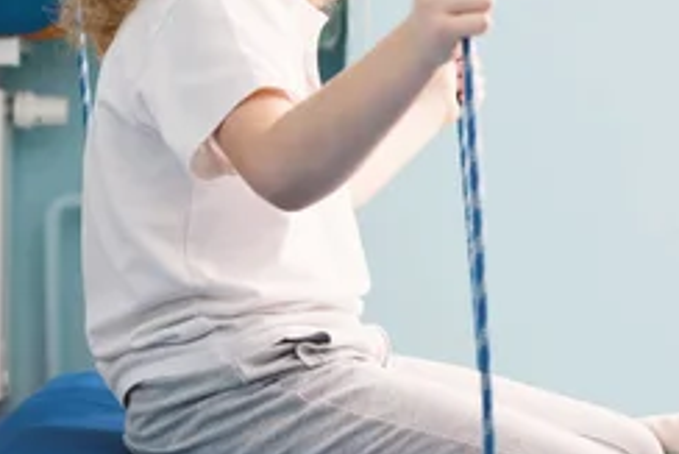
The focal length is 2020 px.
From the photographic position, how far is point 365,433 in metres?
1.35

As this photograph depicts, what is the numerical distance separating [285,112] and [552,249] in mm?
1240

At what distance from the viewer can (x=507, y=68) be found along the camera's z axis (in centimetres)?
252

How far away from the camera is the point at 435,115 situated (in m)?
1.82

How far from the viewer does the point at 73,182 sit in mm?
3058

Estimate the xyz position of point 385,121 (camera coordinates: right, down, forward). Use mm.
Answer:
(28, -65, 1242)

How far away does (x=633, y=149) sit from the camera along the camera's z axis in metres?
2.53

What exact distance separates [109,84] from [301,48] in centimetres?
15

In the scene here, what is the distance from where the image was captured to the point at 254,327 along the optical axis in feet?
4.60

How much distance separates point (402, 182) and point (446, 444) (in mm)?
1203

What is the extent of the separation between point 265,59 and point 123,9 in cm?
27

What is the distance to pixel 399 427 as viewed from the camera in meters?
1.34

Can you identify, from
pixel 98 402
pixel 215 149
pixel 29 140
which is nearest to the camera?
pixel 215 149

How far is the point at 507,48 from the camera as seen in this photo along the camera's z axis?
2.52 meters

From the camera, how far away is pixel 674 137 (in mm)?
2523

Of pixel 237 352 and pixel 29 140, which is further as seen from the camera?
pixel 29 140

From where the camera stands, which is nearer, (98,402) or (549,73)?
(98,402)

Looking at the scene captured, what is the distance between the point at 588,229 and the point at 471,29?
4.53ft

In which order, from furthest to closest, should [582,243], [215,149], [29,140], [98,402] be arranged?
[29,140] → [582,243] → [98,402] → [215,149]

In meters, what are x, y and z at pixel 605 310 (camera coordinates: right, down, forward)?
(0.32, 0.10, 2.53)

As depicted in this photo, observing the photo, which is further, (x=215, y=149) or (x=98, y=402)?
(x=98, y=402)

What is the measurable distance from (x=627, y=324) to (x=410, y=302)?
265 millimetres

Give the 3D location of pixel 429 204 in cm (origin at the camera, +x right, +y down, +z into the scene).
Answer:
(11, -3, 253)
